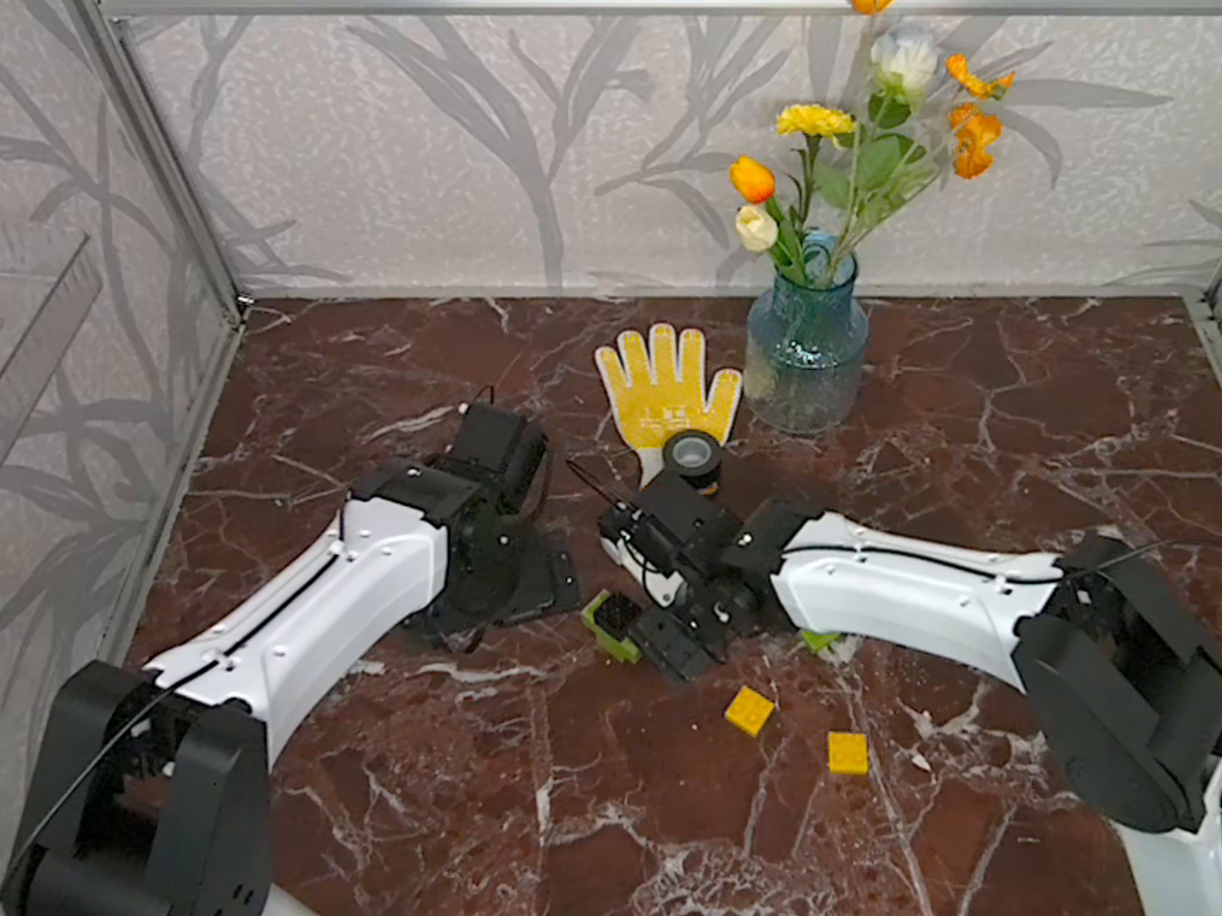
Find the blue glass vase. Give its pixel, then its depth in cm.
(804, 341), 104.0 cm
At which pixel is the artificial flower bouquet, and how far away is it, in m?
(851, 179), 0.968 m
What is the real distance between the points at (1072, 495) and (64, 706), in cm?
90.2
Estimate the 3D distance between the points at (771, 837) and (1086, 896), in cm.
24.8
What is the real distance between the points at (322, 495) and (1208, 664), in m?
0.824
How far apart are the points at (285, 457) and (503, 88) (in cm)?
44.5
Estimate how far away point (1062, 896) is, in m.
0.815
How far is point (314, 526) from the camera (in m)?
1.041
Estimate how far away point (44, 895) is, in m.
0.447
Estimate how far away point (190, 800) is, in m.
0.435
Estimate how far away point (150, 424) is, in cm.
111.2
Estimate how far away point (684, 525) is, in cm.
73.9
